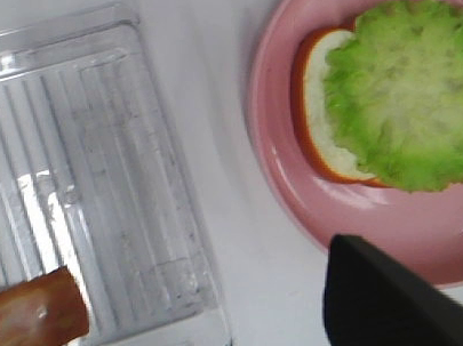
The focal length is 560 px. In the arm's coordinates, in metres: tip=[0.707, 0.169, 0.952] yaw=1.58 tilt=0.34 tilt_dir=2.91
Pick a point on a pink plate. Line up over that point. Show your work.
Pink plate: at (458, 234)
Where the gripper would land: (116, 170)
Offset right in the picture ≈ 0.213 m
Offset up in the picture ≈ -0.036 m
Picture right, in the arm's axes = (cos(yaw), sin(yaw)) = (cos(1.58), sin(1.58)) = (-0.009, 1.000)
Picture up, in the arm's axes = (-sin(yaw), cos(yaw)) = (-1.000, -0.009)
Move = offset right · picture right + offset up · picture up = 0.213 · (-0.009, 1.000) + (-0.036) · (-1.000, -0.009) = (0.034, 0.213) m
Target = tip + move = (0.707, 0.169) + (0.034, 0.213) = (0.741, 0.382) m
Length of the move = √(0.034² + 0.213²) = 0.216 m
Lined up before the move (within 0.02 m)? 0.216 ≥ 0.02, so no
